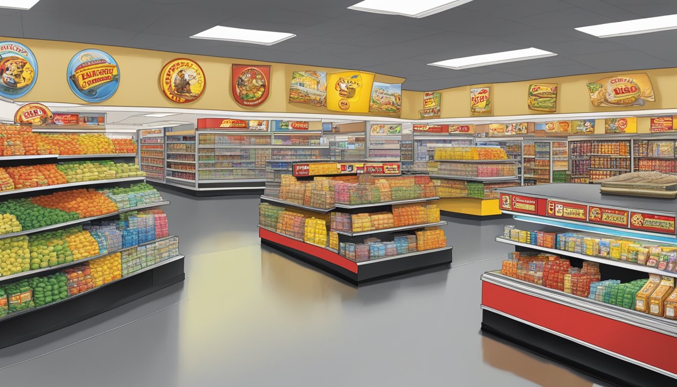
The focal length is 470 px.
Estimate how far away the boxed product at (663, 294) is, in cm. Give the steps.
Edge pixels: (668, 276), (653, 315)
Real size ≈ 27.2 cm
Size in the image = √((668 − 653)² + (315 − 276)²) = 42 px
Distance = focal length × real size / size in the image = 470 × 27.2 / 42 = 304.4 cm
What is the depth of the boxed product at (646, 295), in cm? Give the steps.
Edge pixels: (654, 274), (638, 311)
Real size ≈ 27.4 cm
Size in the image = √((654 − 638)² + (311 − 274)²) = 40 px
Distance = focal length × real size / size in the image = 470 × 27.4 / 40 = 321.9 cm
